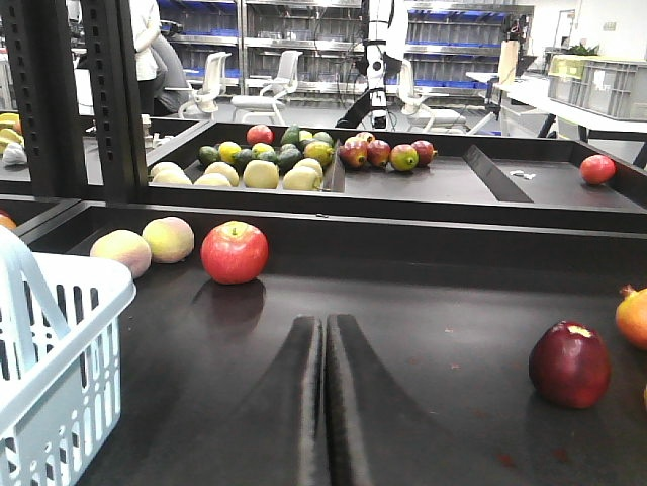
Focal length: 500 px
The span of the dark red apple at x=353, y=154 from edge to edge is 73 mm.
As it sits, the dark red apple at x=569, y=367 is 85 mm tall.
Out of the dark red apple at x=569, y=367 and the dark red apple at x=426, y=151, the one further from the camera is the dark red apple at x=426, y=151.
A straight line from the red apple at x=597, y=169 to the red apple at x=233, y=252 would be 1032 mm long.
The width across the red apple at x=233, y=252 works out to 98 mm.
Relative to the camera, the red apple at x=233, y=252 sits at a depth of 712 mm.
